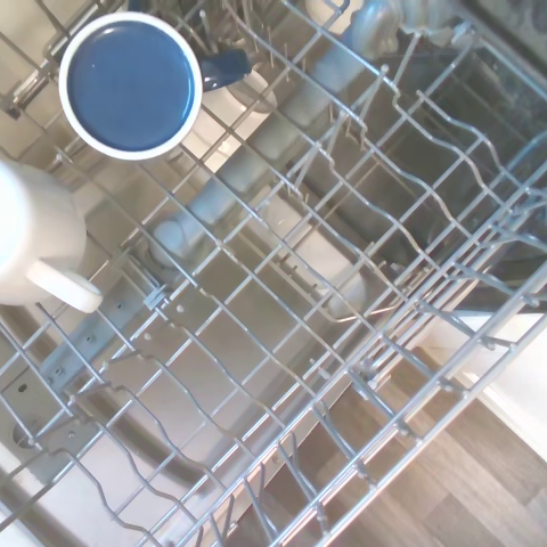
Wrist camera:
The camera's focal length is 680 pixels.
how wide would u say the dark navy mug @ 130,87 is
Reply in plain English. I'd say 81 millimetres.
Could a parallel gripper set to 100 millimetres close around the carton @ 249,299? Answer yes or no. This image doesn't seem to have a carton in it.
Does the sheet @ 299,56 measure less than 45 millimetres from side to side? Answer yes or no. No sheet in view, so I can't say.
